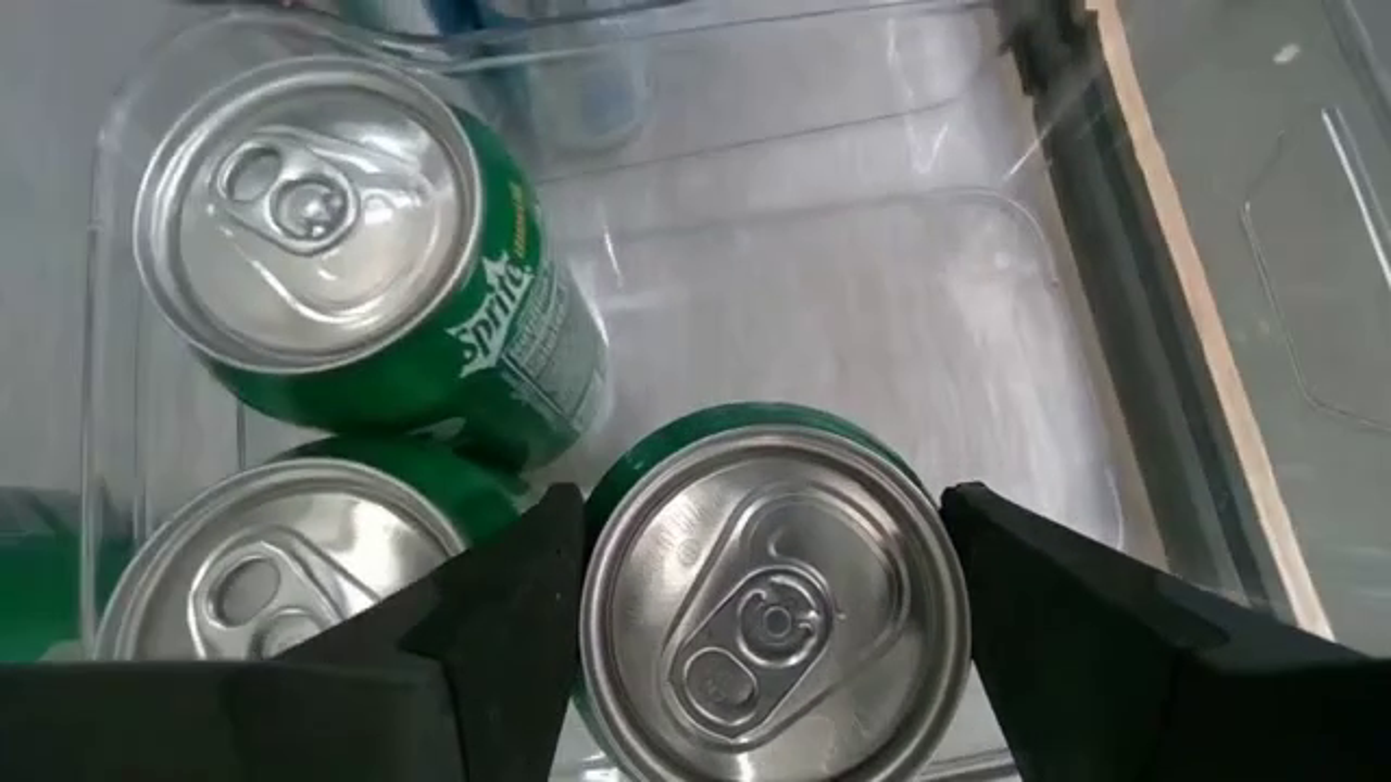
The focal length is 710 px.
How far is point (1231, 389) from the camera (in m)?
0.235
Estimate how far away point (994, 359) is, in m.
0.252
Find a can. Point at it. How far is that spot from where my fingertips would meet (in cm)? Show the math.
Where the fingertips would meet: pixel (772, 513), depth: about 10.9 cm
Can: pixel (364, 292), depth: about 11.3 cm
Ahead = object depth - fingertip depth = 11.3 - 10.9 = 0.4 cm
Right of the fingertips: about -6.5 cm
Down from the fingertips: about -3.5 cm
Total distance = sqrt(ahead^2 + right^2 + down^2) = sqrt(0.4^2 + (-6.5)^2 + (-3.5)^2) = 7.4 cm
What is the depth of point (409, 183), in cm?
11.8
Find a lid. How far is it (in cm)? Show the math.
Position in the image: (307, 207)
Edges: (150, 292), (465, 135)
Span in the image = sqrt((465 - 150)^2 + (292 - 135)^2) = 352 px
Actual span: about 5.7 cm
Distance = focal length * actual span / span in the image = 710 * 5.7 / 352 = 11.5 cm
